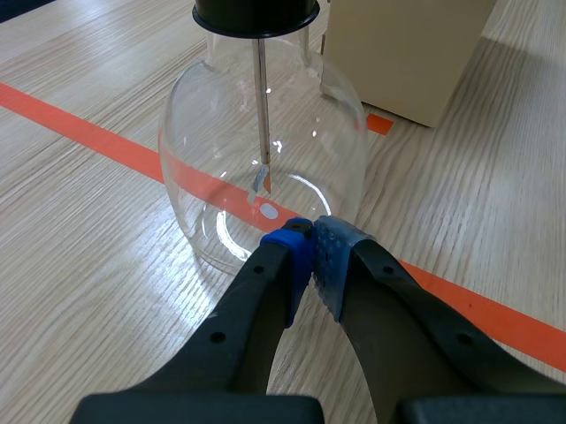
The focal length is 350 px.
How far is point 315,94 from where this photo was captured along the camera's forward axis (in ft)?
0.410

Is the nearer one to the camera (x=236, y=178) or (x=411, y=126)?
(x=236, y=178)

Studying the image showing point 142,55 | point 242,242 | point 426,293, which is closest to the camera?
point 426,293

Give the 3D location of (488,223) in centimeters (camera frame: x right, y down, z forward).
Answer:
(12.1, 0.3, 20.5)

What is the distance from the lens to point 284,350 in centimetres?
15.9

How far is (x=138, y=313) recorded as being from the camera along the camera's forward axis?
0.168 metres

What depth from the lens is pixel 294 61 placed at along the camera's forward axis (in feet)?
0.370

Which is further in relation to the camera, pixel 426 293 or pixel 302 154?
pixel 302 154

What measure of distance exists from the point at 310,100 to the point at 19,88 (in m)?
0.283

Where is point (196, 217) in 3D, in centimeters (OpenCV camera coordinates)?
(-3.8, 0.0, 15.1)

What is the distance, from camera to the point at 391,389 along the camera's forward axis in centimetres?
8.3

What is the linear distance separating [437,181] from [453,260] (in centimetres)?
5.9

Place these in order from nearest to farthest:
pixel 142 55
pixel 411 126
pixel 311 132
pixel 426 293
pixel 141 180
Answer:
pixel 426 293 < pixel 311 132 < pixel 141 180 < pixel 411 126 < pixel 142 55

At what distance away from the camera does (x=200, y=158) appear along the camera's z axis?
0.422 ft

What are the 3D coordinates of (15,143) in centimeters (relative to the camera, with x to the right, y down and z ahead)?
(-19.0, -5.3, 24.1)

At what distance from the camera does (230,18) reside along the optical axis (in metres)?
0.099

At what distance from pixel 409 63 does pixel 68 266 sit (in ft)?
0.795

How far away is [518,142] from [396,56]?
11.0 cm

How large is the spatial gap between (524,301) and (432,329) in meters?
0.142

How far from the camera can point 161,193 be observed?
216 mm

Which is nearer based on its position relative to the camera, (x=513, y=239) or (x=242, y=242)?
(x=242, y=242)

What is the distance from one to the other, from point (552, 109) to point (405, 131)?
12.8 centimetres

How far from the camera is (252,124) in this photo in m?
0.120
